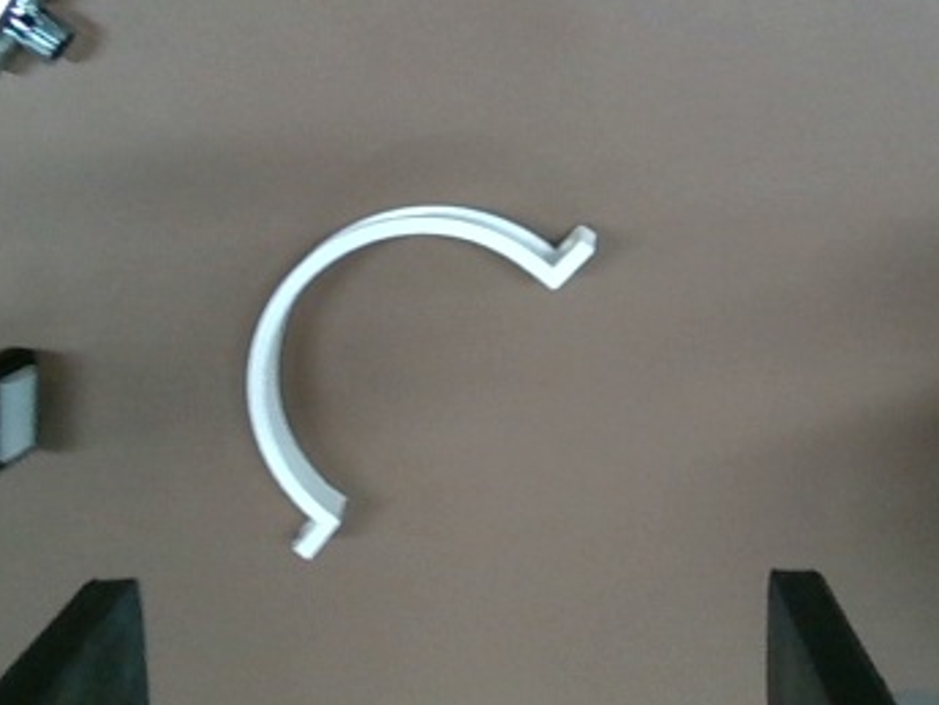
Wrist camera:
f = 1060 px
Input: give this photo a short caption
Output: white c-shaped clip on a brown surface
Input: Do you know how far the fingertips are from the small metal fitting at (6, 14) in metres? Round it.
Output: 0.37 meters
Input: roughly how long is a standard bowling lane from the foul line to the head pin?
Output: it's about 60 feet, or a bit over 18 metres.
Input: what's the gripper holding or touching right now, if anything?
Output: the gripper isn't holding anything, its jaws are open and empty.
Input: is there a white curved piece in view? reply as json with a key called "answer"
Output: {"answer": "yes"}
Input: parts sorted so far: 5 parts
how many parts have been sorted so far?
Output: 5 parts
